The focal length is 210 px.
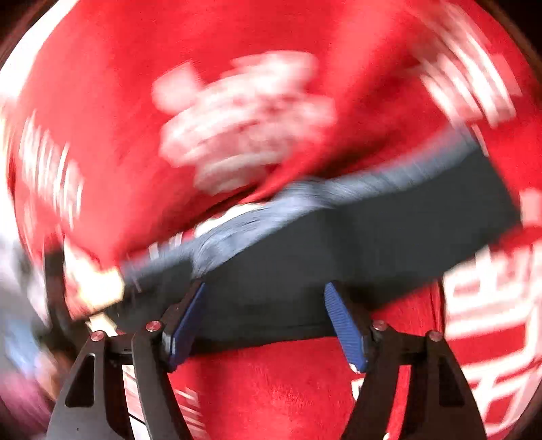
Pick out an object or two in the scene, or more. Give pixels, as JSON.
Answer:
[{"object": "pants", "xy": [390, 237]}]

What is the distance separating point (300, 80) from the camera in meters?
0.163
